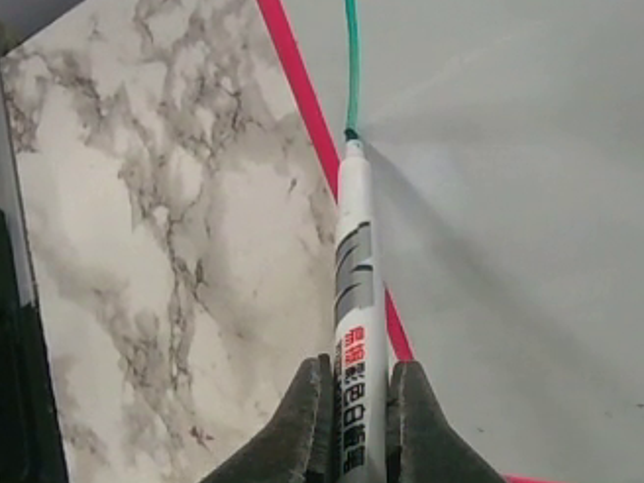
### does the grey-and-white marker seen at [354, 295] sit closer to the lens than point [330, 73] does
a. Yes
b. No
a.

